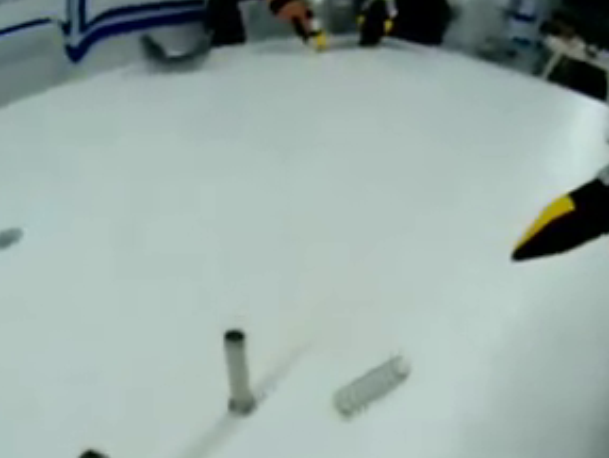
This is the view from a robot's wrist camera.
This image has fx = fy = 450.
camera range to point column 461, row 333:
12.1 in.
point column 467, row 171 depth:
22.3 in.
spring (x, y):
column 371, row 388
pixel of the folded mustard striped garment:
Not in this picture.
